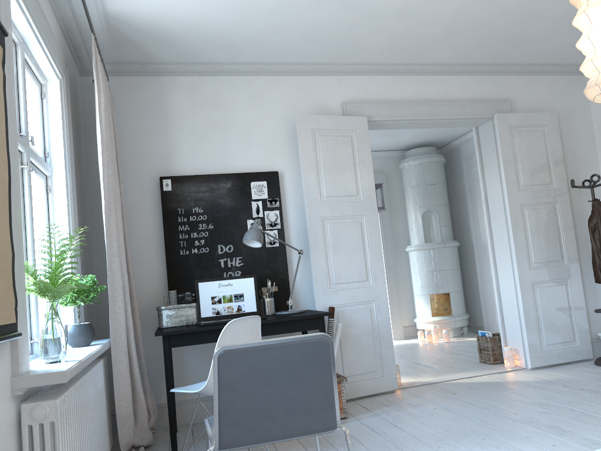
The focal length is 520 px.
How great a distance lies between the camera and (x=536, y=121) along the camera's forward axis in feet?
16.1

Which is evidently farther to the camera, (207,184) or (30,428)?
(207,184)

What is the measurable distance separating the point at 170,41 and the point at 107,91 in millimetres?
629

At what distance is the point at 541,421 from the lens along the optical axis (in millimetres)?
3138

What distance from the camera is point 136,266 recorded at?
13.1ft

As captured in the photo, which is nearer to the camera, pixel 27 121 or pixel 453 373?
pixel 27 121

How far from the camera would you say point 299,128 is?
168 inches

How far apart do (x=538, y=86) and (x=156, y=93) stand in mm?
3595

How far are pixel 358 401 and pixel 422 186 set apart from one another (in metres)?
4.10

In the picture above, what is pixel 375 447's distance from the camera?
2.99 m

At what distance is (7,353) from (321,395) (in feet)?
3.63

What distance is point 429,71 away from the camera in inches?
187

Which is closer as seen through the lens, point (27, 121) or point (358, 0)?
point (27, 121)

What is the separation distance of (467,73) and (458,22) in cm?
98

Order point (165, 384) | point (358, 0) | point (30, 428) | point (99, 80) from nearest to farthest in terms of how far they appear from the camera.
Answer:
1. point (30, 428)
2. point (99, 80)
3. point (358, 0)
4. point (165, 384)

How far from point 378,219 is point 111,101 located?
7.56ft

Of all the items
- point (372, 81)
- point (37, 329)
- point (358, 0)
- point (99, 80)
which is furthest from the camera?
point (372, 81)

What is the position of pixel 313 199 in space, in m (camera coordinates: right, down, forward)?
(0.10, -0.28, 4.22)

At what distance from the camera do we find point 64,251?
2174mm

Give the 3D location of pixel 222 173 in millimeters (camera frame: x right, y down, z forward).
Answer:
(-639, -501, 4243)

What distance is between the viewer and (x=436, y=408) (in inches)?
145

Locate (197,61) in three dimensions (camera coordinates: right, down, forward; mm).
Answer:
(-828, -1392, 4186)

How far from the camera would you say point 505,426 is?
3128mm
